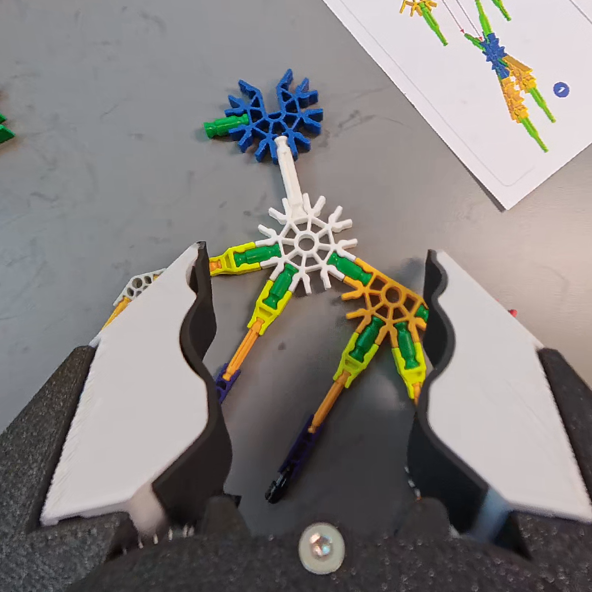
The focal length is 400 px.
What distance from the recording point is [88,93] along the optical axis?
167 millimetres

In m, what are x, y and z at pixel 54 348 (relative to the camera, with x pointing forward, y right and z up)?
(0.157, -0.089, -0.019)

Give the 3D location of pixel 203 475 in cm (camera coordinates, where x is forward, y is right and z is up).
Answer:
(7.2, -1.6, -3.1)

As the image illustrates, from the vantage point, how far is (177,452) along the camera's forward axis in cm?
6.9

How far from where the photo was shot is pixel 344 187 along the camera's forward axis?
0.522 ft

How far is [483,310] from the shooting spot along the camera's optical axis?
0.099 meters

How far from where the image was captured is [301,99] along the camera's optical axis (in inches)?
6.27

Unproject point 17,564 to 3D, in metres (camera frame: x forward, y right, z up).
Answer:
(0.057, -0.037, -0.036)

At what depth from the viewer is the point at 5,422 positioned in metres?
0.154

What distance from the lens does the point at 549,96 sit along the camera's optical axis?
160 millimetres

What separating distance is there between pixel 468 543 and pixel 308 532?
0.022m

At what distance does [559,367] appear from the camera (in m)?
0.082

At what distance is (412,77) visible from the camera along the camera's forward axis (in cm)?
16.3
